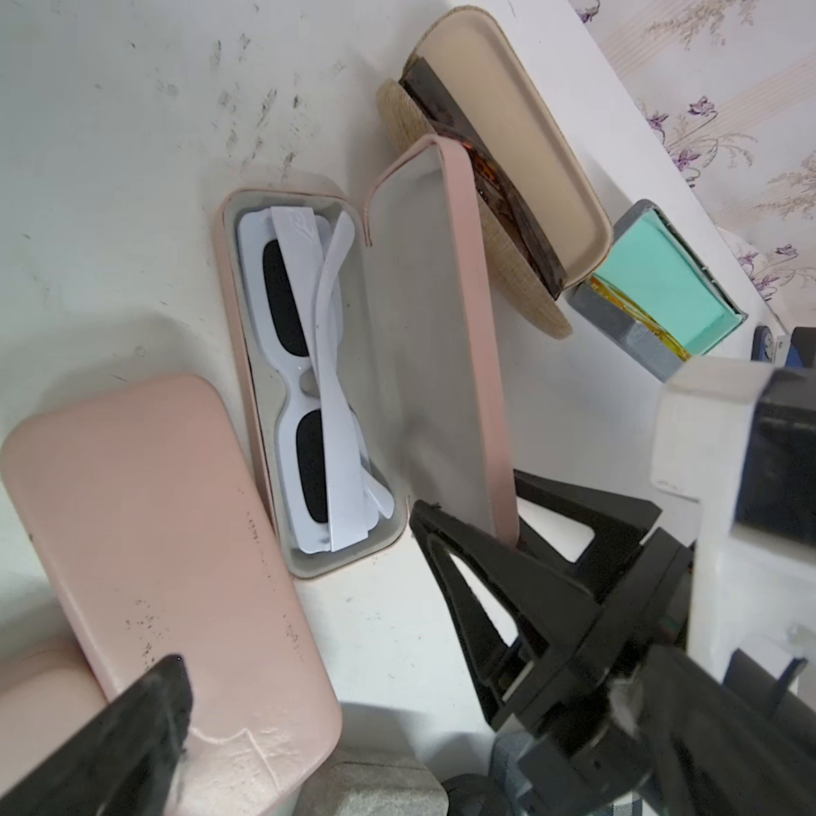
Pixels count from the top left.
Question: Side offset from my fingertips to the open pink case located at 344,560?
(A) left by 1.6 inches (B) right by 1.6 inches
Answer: A

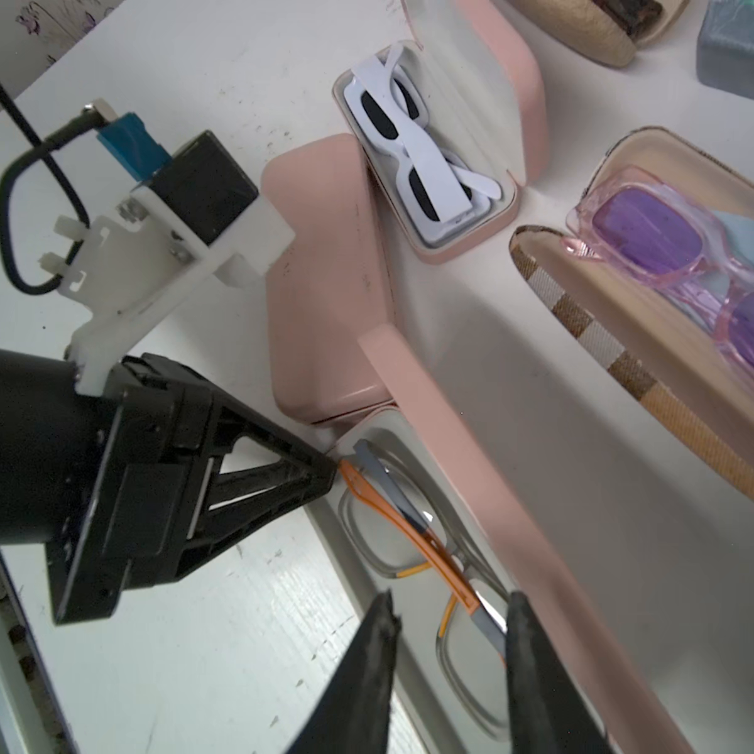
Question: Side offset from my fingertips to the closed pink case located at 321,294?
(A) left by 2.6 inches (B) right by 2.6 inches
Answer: A

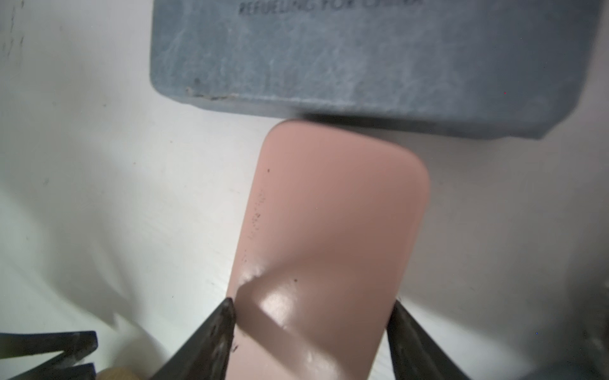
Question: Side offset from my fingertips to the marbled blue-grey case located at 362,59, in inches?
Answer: right by 0.7 inches

